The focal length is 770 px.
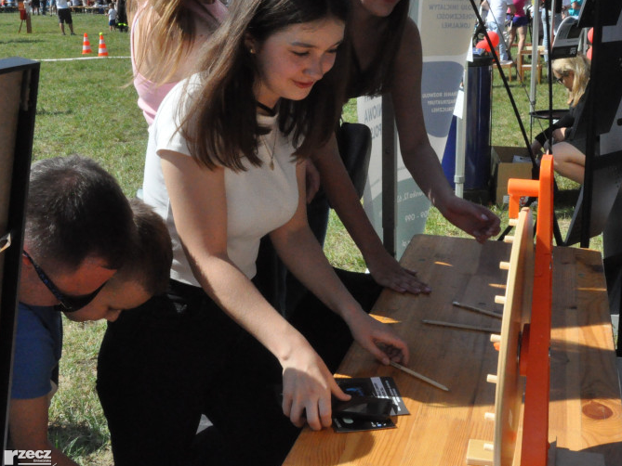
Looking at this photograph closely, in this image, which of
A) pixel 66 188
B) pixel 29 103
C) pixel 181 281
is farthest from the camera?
pixel 181 281

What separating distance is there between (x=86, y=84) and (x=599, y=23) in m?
10.9

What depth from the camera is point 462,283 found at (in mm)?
1901

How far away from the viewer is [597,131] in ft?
7.21

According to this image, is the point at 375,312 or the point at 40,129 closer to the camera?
the point at 375,312

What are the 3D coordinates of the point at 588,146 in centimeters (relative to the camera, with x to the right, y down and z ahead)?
(80, -25, 218)

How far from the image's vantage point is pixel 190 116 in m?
1.42

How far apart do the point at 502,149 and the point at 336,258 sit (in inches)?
79.2

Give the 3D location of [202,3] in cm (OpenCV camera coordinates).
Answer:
(-28, -58, 193)

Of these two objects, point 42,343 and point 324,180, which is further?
point 324,180

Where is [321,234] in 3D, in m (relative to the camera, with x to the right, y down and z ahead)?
(0.03, 0.00, 2.47)

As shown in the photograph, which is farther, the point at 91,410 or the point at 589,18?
the point at 91,410

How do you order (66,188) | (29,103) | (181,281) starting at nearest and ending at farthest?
(29,103) < (66,188) < (181,281)

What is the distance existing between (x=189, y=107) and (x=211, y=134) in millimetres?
74

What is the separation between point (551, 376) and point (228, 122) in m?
0.78

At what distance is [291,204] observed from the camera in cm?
168

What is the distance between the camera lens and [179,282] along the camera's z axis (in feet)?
5.40

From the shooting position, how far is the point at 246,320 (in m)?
1.44

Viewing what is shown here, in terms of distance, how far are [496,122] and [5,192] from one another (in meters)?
8.03

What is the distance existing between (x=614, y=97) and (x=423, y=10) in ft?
4.38

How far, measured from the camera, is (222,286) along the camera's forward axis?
147 centimetres

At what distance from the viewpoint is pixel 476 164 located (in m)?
5.63

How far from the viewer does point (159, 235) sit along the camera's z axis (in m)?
1.52
